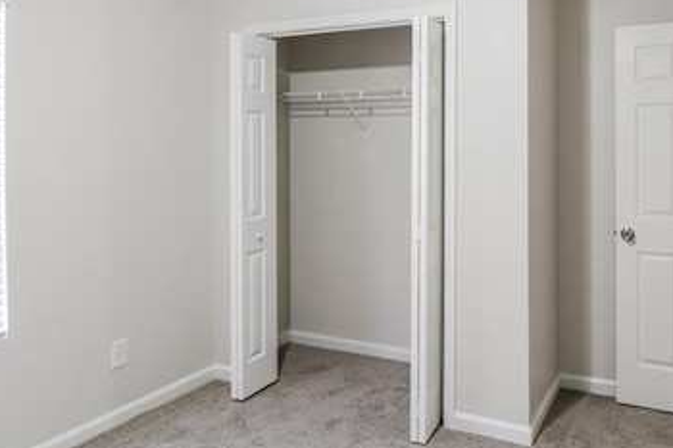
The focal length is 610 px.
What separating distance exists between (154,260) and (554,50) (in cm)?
251

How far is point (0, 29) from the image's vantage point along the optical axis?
276 centimetres

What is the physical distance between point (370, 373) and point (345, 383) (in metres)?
0.21

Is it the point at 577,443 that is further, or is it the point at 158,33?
the point at 158,33

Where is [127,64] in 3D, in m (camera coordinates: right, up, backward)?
(-1.06, 0.84, -3.26)

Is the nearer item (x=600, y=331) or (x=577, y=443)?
(x=577, y=443)

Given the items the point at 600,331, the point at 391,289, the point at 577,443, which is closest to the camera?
the point at 577,443

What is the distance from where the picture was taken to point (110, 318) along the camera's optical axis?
3.32 metres

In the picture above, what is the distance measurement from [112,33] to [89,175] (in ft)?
2.38

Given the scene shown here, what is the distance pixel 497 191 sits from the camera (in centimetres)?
284

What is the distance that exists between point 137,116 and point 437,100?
5.23ft

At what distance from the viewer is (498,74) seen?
9.08ft

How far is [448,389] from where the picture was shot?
3085 mm

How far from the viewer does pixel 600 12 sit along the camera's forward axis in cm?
317

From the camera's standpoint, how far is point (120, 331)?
337cm

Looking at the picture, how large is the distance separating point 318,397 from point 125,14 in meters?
2.30

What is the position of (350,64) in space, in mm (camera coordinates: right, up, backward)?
(107, 1086, -4055)

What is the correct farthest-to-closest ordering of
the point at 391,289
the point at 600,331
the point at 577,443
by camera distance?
the point at 391,289
the point at 600,331
the point at 577,443

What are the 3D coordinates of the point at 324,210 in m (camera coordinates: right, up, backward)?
(-0.07, 0.10, -4.32)

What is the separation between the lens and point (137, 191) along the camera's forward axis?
11.1 ft

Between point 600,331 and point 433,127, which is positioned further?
point 600,331

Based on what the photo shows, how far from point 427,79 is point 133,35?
5.25 ft

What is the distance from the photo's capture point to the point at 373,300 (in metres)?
4.18
